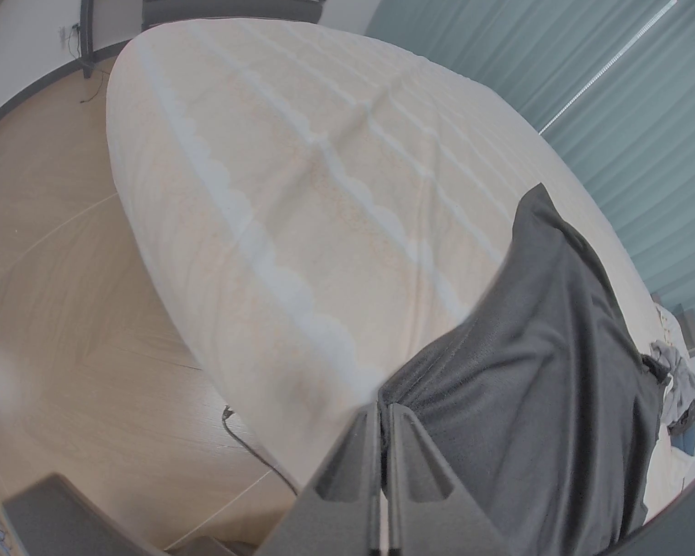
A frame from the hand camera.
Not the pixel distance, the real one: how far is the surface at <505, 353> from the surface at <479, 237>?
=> 9.4cm
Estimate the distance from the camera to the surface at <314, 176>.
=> 14.0cm
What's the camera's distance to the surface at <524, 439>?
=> 10.0cm
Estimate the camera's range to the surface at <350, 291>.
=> 11.4cm
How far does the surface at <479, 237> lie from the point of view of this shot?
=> 16.8cm
